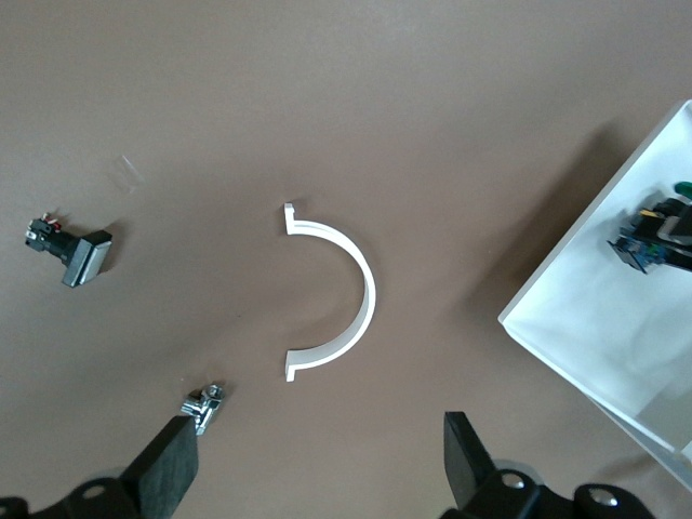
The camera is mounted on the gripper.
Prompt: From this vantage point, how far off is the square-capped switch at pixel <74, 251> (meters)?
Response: Maybe 0.371 meters.

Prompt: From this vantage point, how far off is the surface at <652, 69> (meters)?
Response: Maybe 0.416 meters.

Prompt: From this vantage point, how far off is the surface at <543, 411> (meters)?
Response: Maybe 0.559 meters.

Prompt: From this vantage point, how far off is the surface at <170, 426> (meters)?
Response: Maybe 0.138 meters.

